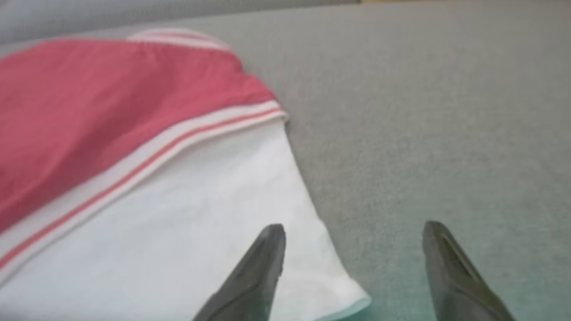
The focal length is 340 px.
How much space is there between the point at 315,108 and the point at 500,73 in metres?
0.129

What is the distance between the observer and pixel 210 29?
32.1 cm

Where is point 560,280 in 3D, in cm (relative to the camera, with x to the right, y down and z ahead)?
(10.6, 4.5, 11.1)

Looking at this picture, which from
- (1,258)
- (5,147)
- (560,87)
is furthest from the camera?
(560,87)

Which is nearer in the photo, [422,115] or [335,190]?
[335,190]

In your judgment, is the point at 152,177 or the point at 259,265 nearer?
the point at 259,265

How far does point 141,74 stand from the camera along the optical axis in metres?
0.204

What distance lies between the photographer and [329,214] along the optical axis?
0.491 ft

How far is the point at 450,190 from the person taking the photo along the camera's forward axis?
0.149 m

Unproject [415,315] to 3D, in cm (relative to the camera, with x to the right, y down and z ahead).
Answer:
(4.7, 5.6, 11.3)

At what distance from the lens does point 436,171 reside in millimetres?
159

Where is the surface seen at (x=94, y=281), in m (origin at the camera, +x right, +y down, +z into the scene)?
(-0.070, 0.045, 0.134)

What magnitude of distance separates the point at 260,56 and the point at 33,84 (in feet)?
0.432

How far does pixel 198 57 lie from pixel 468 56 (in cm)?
18.0

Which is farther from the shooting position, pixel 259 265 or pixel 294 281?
pixel 294 281

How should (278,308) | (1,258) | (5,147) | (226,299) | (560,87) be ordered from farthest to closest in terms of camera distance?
(560,87) > (5,147) > (1,258) > (278,308) > (226,299)

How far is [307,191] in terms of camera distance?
0.161m

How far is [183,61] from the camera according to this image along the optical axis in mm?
218

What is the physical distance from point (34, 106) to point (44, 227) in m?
0.077

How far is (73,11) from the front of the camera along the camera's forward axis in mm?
549

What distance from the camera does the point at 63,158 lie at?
0.167 meters

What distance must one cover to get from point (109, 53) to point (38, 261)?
12.1 cm

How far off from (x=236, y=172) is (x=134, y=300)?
0.068 m
